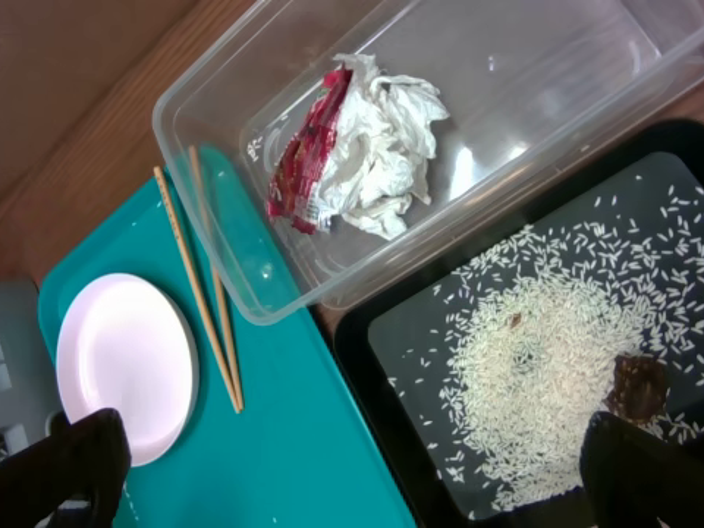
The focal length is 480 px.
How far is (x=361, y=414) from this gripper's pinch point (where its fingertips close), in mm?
279

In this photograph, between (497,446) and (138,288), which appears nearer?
(497,446)

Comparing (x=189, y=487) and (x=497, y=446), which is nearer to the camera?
(x=497, y=446)

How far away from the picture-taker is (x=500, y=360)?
336 millimetres

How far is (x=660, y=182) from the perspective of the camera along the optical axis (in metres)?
0.299

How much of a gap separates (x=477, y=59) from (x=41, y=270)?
52.0 cm

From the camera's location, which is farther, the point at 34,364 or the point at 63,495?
the point at 34,364

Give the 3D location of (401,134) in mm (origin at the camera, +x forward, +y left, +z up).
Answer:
(327, -34, 89)

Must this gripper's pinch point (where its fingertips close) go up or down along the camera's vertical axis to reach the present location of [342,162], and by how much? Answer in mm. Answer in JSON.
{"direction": "up", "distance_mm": 107}

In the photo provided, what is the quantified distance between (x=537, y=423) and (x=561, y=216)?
0.142 m

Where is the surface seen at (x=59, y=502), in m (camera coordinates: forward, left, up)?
(0.075, 0.046, -0.038)

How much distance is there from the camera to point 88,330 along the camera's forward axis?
0.492 m

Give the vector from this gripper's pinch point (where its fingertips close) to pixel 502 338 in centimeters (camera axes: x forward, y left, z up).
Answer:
(24.1, -10.6, -1.8)

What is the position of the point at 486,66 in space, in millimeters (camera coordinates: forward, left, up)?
(345, -98, 144)

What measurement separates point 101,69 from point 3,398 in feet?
1.130

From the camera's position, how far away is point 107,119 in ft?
1.672

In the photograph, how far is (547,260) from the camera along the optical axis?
0.326m

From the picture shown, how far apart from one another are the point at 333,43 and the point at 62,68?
0.277m

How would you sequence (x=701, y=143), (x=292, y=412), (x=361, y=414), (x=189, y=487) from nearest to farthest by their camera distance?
(x=701, y=143), (x=361, y=414), (x=292, y=412), (x=189, y=487)

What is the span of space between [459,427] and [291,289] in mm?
170

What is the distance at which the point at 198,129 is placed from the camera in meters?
0.361

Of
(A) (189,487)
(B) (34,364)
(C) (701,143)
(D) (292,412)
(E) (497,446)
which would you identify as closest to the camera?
(C) (701,143)

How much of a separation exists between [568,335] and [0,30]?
0.510 meters

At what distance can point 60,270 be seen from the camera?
1.694ft

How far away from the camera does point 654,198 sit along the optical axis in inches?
11.83

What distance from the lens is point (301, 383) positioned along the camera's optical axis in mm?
401

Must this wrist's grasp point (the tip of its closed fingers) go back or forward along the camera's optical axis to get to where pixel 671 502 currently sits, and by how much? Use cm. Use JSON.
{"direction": "back", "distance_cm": 2.6}
